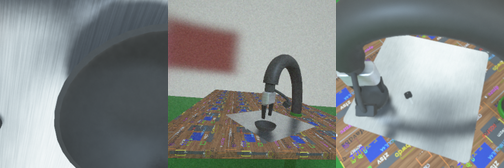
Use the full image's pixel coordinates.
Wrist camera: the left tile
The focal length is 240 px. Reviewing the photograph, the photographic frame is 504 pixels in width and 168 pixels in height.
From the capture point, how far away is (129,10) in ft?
0.442

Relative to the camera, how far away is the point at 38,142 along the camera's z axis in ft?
0.596

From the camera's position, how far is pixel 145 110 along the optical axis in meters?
0.161

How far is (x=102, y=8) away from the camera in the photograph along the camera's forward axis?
0.135 metres

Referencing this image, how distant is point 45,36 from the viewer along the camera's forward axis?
0.143 metres

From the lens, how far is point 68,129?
143 millimetres

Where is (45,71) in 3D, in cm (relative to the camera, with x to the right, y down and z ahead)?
(-2.5, -0.8, 15.3)

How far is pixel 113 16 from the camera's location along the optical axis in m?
0.137

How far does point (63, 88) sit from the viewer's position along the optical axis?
12.0 cm

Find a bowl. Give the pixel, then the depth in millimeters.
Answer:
[145, 108], 160 millimeters

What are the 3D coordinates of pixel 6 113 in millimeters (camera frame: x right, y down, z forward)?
(-55, 21, 169)
